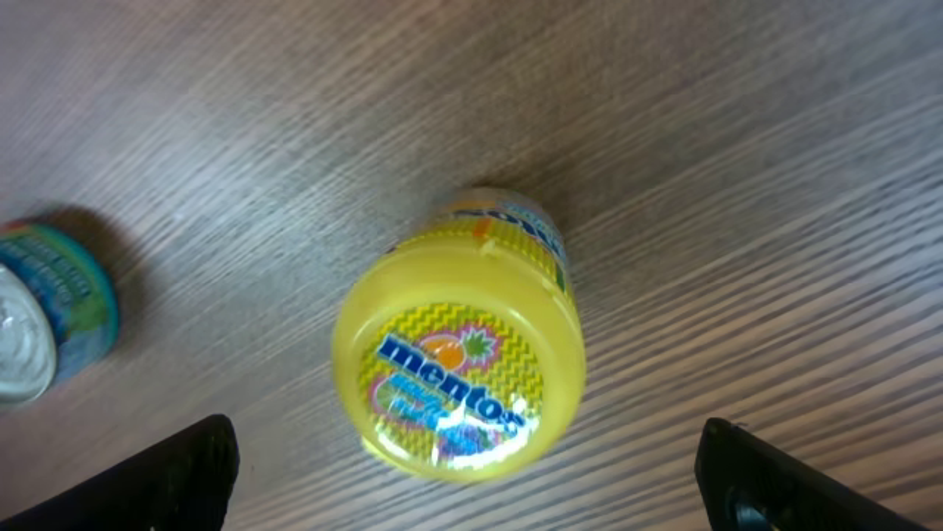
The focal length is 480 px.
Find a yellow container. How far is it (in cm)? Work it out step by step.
Pixel: (460, 354)
Edges: (333, 365), (577, 314)
Size in pixels = √((577 - 333)² + (365 - 314)²) = 249 px
Actual size ≈ 5.4 cm
Distance = focal length × actual size / size in pixels = 480 × 5.4 / 249 = 10.4 cm
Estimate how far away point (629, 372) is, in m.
0.191
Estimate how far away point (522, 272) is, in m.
0.098
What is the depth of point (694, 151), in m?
0.162
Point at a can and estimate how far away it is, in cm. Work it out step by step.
Pixel: (56, 292)
Edges: (59, 232), (59, 381)
Size in pixels = 381 - 232 = 149 px
Actual size ≈ 6.3 cm
Distance = focal length × actual size / size in pixels = 480 × 6.3 / 149 = 20.3 cm
